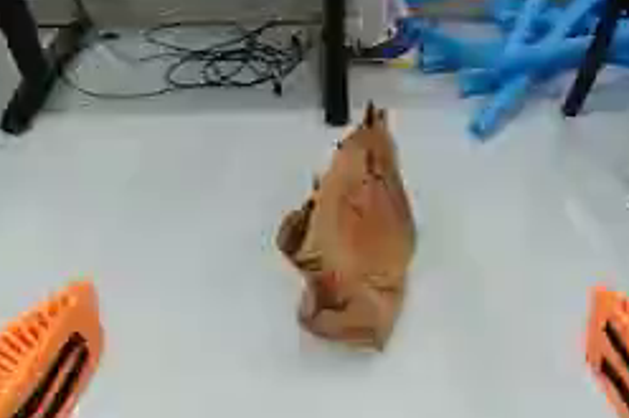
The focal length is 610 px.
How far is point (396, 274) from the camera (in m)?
1.218
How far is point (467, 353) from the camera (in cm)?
114.9
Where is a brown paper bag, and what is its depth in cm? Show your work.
Pixel: (353, 236)
Edges: (325, 338), (372, 107)
Size in pixels = √((372 - 325)² + (338 - 107)²) = 236 px
Real size ≈ 44.8 cm
Distance from the camera = focal length · real size / size in pixels = 610 · 44.8 / 236 = 115.8 cm
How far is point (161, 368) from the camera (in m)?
1.126
